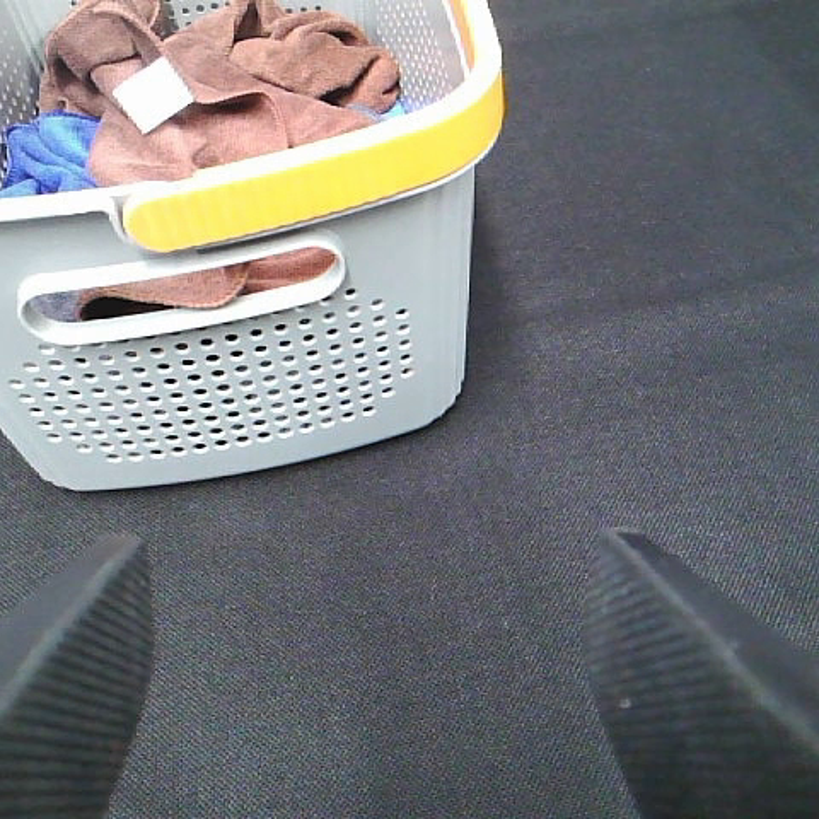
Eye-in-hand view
Q: How far should the jaws open to grab the small white tag?
A: Somewhere near 34 millimeters.
Q: Which one is farther, camera-wise: the small white tag or the grey perforated basket?
A: The small white tag is further.
Q: How far into the scene is the blue cloth, counting from the camera?
A: Around 488 millimeters.
